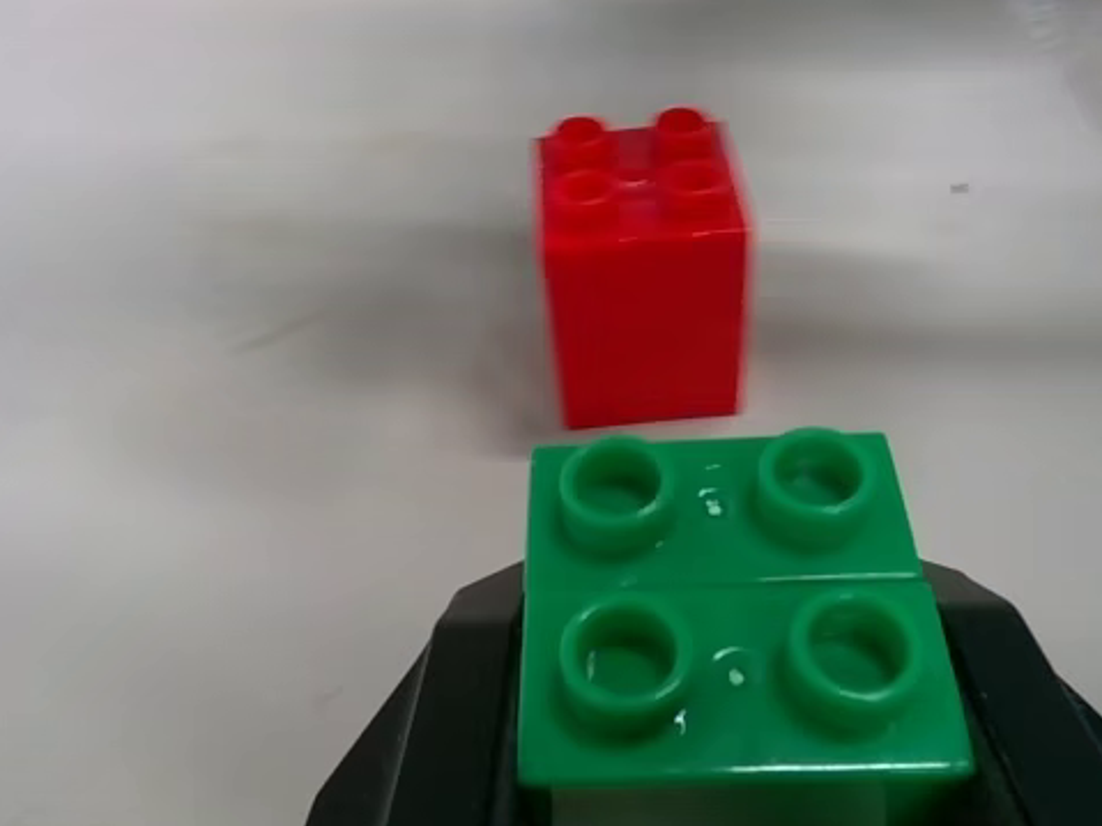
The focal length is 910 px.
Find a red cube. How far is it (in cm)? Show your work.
Position in the image: (647, 265)
Endpoints: (633, 131), (660, 419)
Size in pixels = √((660 − 633)² + (419 − 131)²) = 289 px
Physical size ≈ 4.6 cm
Distance from the camera = focal length × physical size ÷ size in pixels = 910 × 4.6 ÷ 289 = 14.5 cm
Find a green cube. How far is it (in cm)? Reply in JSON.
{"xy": [741, 654], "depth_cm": 6.8}
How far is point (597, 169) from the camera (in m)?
0.14
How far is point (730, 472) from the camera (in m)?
0.08
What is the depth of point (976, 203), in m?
0.19
